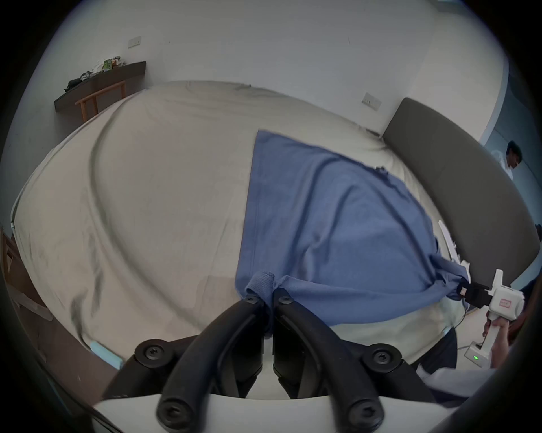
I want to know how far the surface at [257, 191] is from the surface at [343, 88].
130.5 centimetres

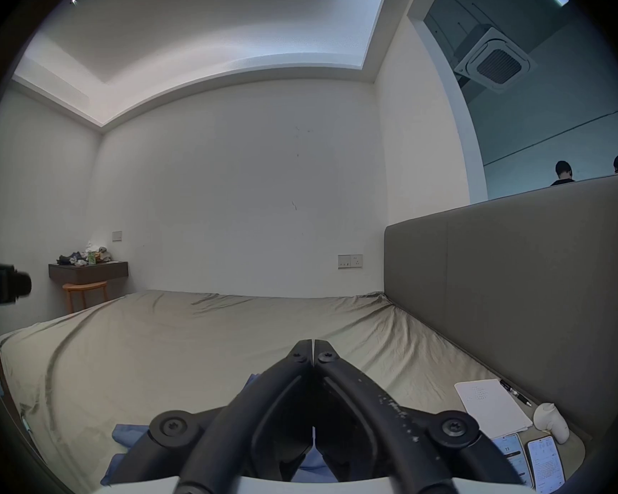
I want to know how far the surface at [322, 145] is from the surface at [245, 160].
59.4 centimetres

